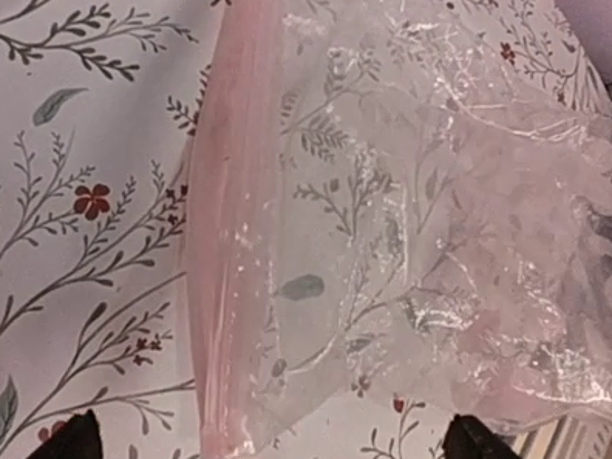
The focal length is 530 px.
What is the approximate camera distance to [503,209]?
0.32 meters

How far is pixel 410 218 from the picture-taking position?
26.7 cm

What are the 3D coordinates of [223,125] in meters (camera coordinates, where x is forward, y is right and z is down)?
(0.202, -0.032, -0.040)

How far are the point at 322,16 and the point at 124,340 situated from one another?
18.5cm

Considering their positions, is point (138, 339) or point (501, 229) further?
point (501, 229)

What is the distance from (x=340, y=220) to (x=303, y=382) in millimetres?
75

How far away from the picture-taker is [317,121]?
243 millimetres

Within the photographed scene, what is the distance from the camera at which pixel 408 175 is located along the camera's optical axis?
0.27 metres

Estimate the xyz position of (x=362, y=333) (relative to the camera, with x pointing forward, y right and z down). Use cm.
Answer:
(24.0, 2.6, 4.8)

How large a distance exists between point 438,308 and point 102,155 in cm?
18.1

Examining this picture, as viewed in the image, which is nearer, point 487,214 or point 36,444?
point 36,444

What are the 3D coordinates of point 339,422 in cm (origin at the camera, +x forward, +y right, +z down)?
(22.5, 1.5, 8.6)

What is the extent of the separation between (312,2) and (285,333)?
165mm

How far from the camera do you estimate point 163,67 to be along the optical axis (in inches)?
7.99

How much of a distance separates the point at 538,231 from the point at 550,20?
218 mm

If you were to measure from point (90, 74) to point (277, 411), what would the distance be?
0.15 m

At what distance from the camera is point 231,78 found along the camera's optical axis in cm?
21.0

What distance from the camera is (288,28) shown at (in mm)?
242

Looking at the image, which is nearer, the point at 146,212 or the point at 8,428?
the point at 8,428

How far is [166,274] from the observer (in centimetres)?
19.2

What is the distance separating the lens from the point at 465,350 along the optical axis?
27.5 cm

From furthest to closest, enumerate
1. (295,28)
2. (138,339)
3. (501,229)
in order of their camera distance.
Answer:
(501,229) > (295,28) > (138,339)

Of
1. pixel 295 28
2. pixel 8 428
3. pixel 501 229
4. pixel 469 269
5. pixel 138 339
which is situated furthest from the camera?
pixel 501 229
